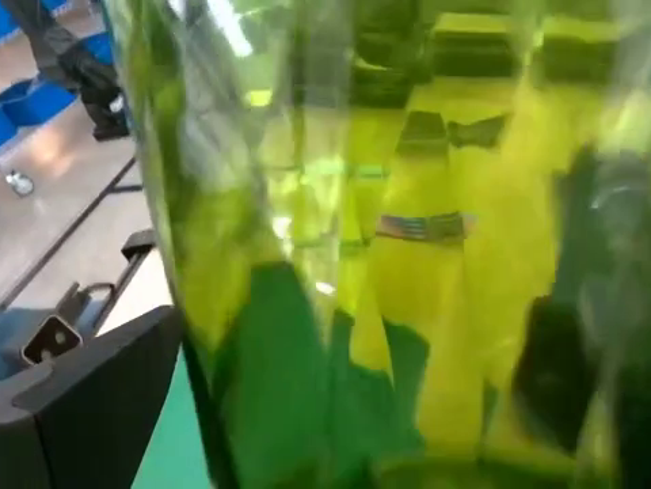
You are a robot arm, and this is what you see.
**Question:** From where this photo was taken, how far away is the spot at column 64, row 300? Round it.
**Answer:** 0.4m.

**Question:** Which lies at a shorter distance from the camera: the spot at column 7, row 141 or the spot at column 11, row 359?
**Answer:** The spot at column 11, row 359.

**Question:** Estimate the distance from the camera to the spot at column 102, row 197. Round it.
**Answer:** 2.3m.

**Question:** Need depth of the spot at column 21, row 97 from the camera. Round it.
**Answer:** 2.7m.

